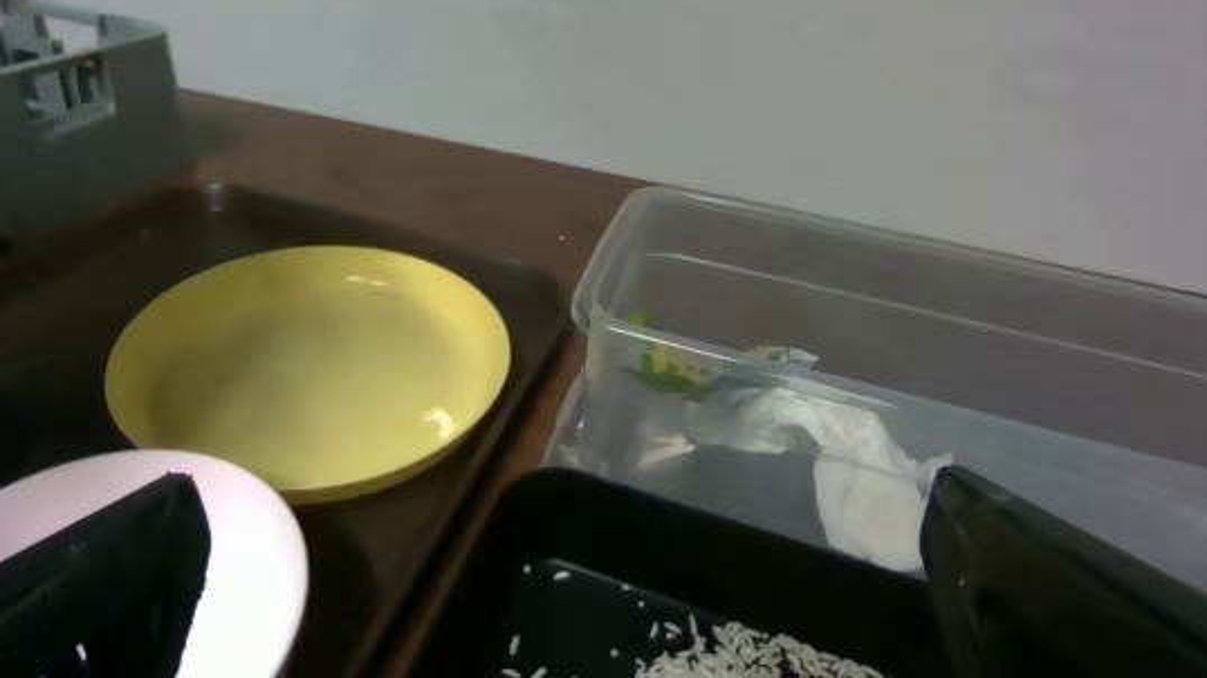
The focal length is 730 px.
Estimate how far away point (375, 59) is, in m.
0.635
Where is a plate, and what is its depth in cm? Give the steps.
Location: (315, 362)
Edges: (108, 374), (505, 374)
Apparent size = 505 − 108 = 397 px
Real size ≈ 18.1 cm
Depth = focal length × real size ÷ apparent size = 730 × 18.1 ÷ 397 = 33.3 cm
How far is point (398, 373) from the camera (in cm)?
36.6
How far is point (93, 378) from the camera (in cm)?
34.9
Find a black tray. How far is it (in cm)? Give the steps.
Location: (658, 564)
Edges: (463, 573), (894, 573)
Apparent size = 894 − 463 = 431 px
Real size ≈ 14.6 cm
Depth = focal length × real size ÷ apparent size = 730 × 14.6 ÷ 431 = 24.7 cm
